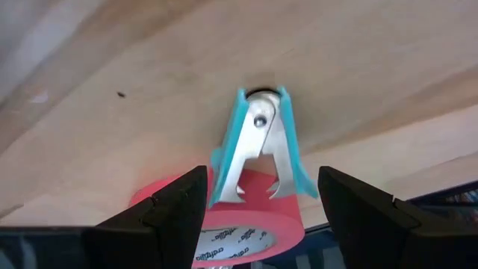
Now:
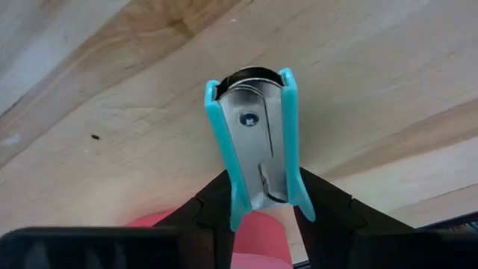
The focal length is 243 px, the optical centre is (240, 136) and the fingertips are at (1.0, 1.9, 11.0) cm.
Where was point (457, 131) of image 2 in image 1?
[464, 96]
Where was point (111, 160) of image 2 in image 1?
[135, 120]
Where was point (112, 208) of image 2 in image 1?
[129, 172]
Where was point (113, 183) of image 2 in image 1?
[135, 144]
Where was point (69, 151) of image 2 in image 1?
[95, 110]
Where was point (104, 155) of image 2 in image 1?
[128, 114]
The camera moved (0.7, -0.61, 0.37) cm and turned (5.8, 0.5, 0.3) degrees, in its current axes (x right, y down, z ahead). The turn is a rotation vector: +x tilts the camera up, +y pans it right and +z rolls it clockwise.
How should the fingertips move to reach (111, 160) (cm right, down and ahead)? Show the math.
In image 1: (135, 120)
Lens distortion: small
Corrected for the turn = (135, 120) rotated by (-5.8, -0.5, -0.3) degrees = (133, 145)
Shift in x = 133 - 111 = 22 px
Pixels from centre = 133 - 240 = -107 px
Depth = (focal length · move right - pixels from centre · move ahead) / shift = (243 · 0.7 - (-107) · 0.37) / 22 = (170.1 - (-39.59)) / 22 = 209.69 / 22 = 9.5 cm
Right of the camera = (x - centre x) · depth / focal length = (111 - 240) · 9.5 / 243 = -5.0 cm
Down from the camera = (y - centre y) · depth / focal length = (160 - 136) · 9.5 / 243 = 0.9 cm
Offset = (right, down, depth) - fingertips = (-5.0, 0.9, 9.5) - (1.0, 1.9, 11.0) = (-6.0, -1.0, -1.5) cm
Would closing now pinch that exact spot? no
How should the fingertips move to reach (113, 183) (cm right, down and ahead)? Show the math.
In image 1: (135, 144)
Lens distortion: small
Corrected for the turn = (135, 144) rotated by (-5.8, -0.5, -0.3) degrees = (132, 169)
Shift in x = 132 - 113 = 19 px
Pixels from centre = 132 - 240 = -108 px
Depth = (focal length · move right - pixels from centre · move ahead) / shift = (243 · 0.7 - (-108) · 0.37) / 19 = (170.1 - (-39.96)) / 19 = 210.06 / 19 = 11.1 cm
Right of the camera = (x - centre x) · depth / focal length = (113 - 240) · 11.1 / 243 = -5.8 cm
Down from the camera = (y - centre y) · depth / focal length = (183 - 136) · 11.1 / 243 = 2.1 cm
Offset = (right, down, depth) - fingertips = (-5.8, 2.1, 11.1) - (1.0, 1.9, 11.0) = (-6.8, 0.2, 0.1) cm
Would closing now pinch that exact spot? no
